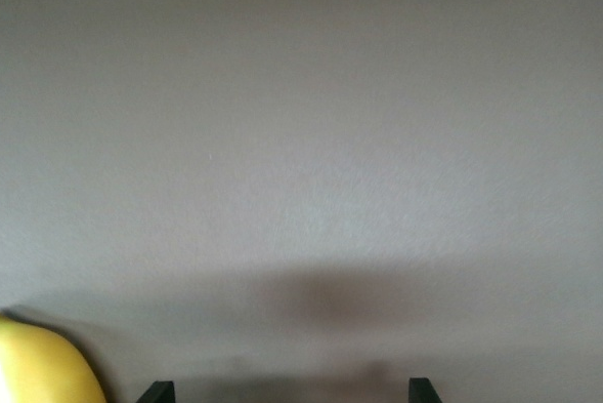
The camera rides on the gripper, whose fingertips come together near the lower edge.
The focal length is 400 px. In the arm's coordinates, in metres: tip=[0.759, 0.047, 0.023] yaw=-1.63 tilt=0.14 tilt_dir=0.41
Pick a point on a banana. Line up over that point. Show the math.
Banana: pixel (46, 398)
Going straight down, the gripper lands at: (302, 367)
Gap right in the image ≈ -0.115 m
Gap up in the image ≈ -0.008 m
Image right, in the arm's axes = (cos(yaw), sin(yaw)) = (cos(-1.63), sin(-1.63)) = (-0.059, -0.998)
Image up, in the arm's axes = (-sin(yaw), cos(yaw)) = (0.998, -0.059)
Move = gap right × image right + gap up × image up = -0.115 × (-0.059, -0.998) + (-0.008) × (0.998, -0.059) = (-0.001, 0.115) m
Goal = tip + move = (0.759, 0.047) + (-0.001, 0.115) = (0.758, 0.162) m
Distance to move = √((-0.001)² + 0.115²) = 0.115 m
Lined up before the move (within 0.02 m)? 0.115 ≥ 0.02, so no
